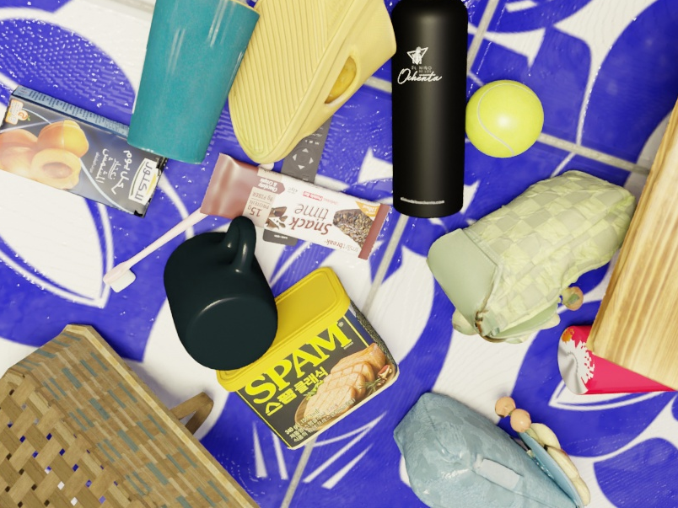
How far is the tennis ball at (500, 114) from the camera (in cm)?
65.5
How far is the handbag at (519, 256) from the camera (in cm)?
68.9
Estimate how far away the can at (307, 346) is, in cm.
70.5
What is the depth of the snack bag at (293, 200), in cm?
66.3
